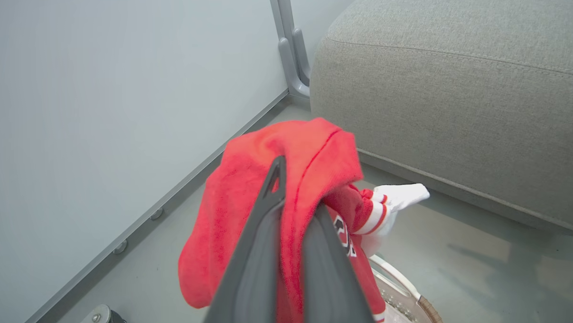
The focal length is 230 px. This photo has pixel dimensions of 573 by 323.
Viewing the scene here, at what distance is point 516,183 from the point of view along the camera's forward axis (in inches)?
13.15

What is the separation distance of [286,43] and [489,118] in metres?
0.539

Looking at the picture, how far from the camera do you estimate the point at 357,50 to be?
375 mm

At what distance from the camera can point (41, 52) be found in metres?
0.305

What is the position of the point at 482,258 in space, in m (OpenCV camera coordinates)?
(0.365, 0.181, 0.428)

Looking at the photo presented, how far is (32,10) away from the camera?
11.01 inches

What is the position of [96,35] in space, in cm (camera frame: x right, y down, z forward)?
(-31.0, -20.5, 34.7)

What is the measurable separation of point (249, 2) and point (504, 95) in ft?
1.770

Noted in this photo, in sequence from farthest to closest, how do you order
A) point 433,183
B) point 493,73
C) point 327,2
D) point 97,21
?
1. point 327,2
2. point 433,183
3. point 97,21
4. point 493,73

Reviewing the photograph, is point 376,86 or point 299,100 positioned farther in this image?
point 299,100

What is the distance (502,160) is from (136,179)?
66.2 cm

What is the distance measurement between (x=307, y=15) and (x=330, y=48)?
397 millimetres

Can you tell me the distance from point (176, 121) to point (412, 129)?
18.90 inches

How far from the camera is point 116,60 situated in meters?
0.382

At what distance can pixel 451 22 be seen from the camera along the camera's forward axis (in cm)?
31.4

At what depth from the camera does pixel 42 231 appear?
39.5 centimetres

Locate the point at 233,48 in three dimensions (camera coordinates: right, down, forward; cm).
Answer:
(-13.1, -27.9, 55.4)

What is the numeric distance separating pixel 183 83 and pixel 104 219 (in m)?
0.336

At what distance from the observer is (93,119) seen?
392mm

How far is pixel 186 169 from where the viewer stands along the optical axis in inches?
23.23

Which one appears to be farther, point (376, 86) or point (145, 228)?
point (145, 228)

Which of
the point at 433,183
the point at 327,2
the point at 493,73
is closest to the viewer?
the point at 493,73

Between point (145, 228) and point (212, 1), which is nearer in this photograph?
point (212, 1)
